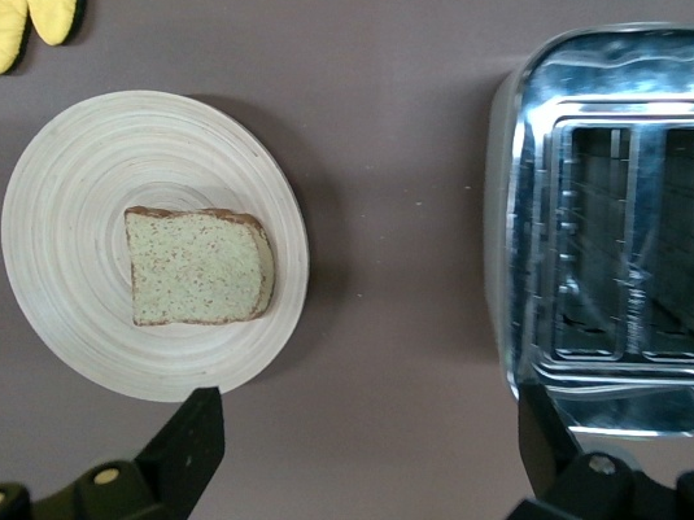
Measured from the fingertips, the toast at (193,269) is 37 centimeters away.
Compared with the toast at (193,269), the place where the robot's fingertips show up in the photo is lower.
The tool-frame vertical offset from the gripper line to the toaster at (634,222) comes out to 4 centimeters up.
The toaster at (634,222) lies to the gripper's right.
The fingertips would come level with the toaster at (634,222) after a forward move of 13 centimeters.
